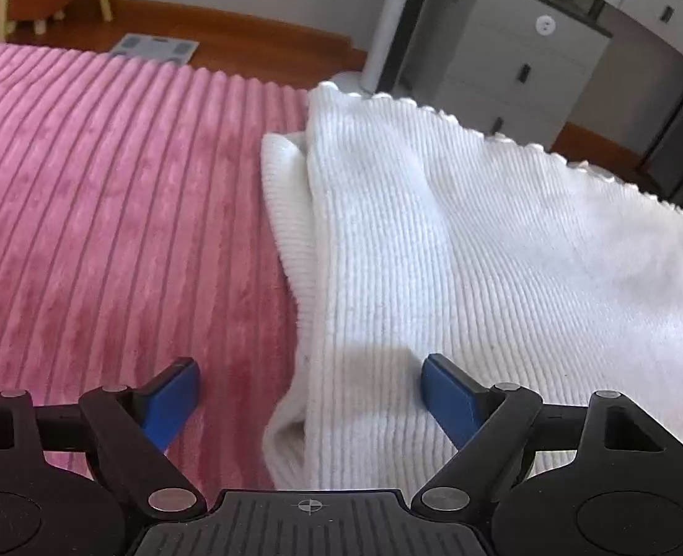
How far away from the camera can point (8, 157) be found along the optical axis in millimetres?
197

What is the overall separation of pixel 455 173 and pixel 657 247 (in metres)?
0.200

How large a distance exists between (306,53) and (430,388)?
5.063 ft

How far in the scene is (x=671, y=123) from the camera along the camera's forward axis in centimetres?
148.7

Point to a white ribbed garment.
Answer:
(493, 265)

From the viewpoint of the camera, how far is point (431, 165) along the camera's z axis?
10.67 inches

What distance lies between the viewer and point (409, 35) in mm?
1187

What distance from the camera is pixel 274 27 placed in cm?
141.5

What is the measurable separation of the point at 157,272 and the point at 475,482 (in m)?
0.159

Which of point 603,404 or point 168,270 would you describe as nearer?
point 603,404

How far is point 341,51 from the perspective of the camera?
1.473m

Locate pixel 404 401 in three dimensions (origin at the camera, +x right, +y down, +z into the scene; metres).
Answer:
(0.020, 0.039, 0.143)

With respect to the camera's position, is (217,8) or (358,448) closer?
(358,448)

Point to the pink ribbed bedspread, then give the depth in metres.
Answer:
[28,216], 0.183 metres

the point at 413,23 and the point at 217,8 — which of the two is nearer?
the point at 413,23

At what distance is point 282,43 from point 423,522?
1.637 metres

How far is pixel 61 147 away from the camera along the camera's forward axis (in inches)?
8.30

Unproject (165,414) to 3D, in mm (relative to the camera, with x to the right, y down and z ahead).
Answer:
(-46, 36, 113)

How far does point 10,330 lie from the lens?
0.151 m
